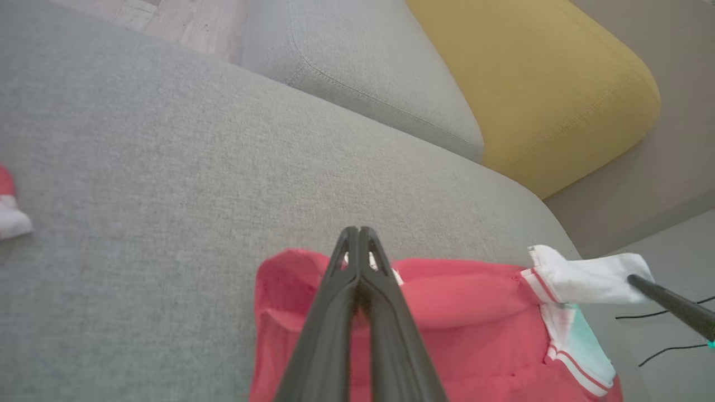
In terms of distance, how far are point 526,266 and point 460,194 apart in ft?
0.411

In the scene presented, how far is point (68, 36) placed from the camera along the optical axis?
0.186 meters

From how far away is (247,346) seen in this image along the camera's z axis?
14.3cm

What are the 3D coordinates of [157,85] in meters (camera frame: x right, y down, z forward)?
(-0.154, -0.099, 0.202)

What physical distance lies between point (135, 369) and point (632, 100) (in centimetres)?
92.7

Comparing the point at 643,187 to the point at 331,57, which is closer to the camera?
the point at 331,57

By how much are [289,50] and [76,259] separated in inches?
17.23

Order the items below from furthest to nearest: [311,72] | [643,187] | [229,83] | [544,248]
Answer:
[643,187] > [311,72] > [544,248] > [229,83]

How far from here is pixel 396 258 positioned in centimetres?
23.2

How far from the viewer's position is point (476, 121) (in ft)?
2.442

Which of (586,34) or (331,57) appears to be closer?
(331,57)

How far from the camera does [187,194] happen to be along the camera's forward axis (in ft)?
0.548

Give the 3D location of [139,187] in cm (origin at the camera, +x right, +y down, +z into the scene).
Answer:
(-12.6, -1.6, 15.4)

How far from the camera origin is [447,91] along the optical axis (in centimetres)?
68.3

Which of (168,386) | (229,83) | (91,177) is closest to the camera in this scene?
(168,386)

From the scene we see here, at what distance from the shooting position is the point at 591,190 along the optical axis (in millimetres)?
771

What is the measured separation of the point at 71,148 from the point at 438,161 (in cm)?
38.1

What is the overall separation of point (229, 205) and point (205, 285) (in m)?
0.055

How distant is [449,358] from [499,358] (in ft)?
0.210

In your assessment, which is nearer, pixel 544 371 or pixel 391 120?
pixel 544 371

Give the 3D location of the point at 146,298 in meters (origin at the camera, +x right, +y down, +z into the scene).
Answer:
(-0.103, 0.040, 0.129)

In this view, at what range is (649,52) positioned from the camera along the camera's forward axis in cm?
69.7

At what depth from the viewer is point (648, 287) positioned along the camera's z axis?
270 millimetres
